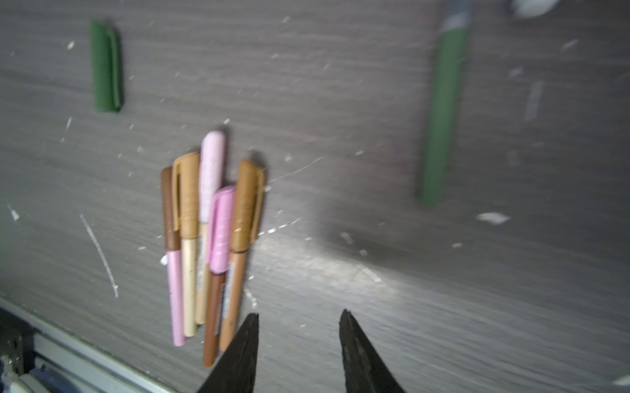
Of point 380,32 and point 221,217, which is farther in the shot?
point 221,217

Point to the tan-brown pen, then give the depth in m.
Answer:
(243,238), 0.149 m

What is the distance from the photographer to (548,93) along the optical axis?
4.19 inches

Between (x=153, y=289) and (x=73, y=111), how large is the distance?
0.158 m

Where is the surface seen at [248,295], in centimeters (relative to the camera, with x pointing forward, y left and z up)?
(16.8, 4.0, -6.9)

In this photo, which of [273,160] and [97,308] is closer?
[273,160]

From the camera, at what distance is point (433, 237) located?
0.129 metres

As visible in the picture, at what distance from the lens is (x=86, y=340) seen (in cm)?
23.1

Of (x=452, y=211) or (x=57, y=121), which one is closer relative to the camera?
(x=452, y=211)

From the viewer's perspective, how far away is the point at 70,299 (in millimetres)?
226

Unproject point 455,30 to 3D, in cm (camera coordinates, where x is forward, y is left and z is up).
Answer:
(11.0, -7.7, 7.9)

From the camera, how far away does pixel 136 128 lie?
0.172m

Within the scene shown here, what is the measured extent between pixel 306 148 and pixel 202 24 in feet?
0.342

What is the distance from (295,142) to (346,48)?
58 millimetres

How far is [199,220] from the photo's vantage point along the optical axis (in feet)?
0.514

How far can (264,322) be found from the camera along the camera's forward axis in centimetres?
16.7

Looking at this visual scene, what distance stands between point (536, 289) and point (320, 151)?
5.44 inches

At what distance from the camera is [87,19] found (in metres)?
0.170
